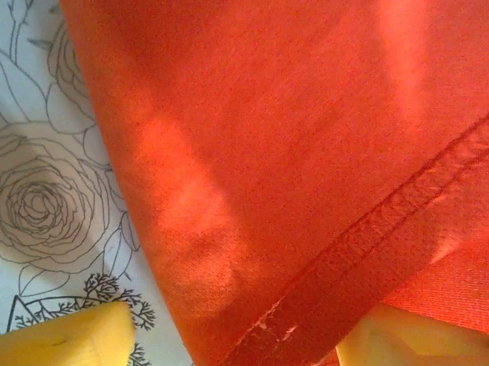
Where does the stitched hem @ (x=274, y=355) sit, left or right, with respect to the gripper?
(1) left
(2) right
-> 2
Camera-to-stitched hem @ (x=274, y=355) range?
(1) 82 mm
(2) 45 mm
(3) 25 mm
(4) 150 mm
-> 1
